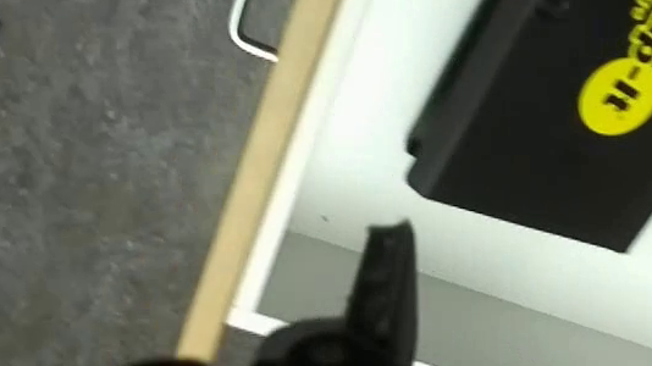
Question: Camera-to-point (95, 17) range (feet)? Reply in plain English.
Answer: The camera sees point (95, 17) at a depth of 4.2 feet.

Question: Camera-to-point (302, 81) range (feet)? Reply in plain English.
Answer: The camera sees point (302, 81) at a depth of 1.4 feet.

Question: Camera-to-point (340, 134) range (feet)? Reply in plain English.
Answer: The camera sees point (340, 134) at a depth of 1.8 feet.

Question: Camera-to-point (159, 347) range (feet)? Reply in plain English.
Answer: The camera sees point (159, 347) at a depth of 5.1 feet.

